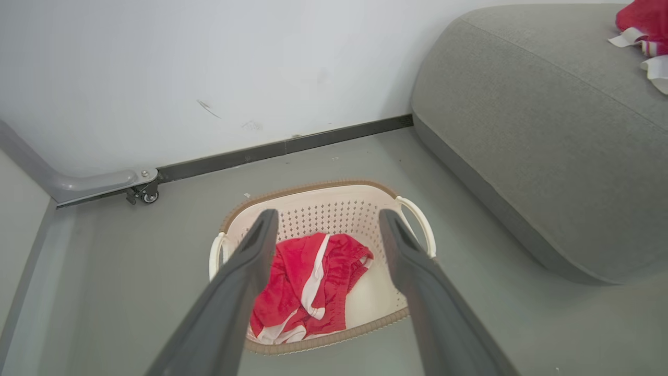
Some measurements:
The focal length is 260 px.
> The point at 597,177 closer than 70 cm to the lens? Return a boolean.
True
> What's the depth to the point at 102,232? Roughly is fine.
54 cm
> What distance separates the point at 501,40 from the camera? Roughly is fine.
44 cm
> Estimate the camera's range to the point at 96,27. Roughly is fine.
39 cm
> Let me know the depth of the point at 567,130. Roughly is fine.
36 cm
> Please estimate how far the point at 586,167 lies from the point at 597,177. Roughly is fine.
2 cm
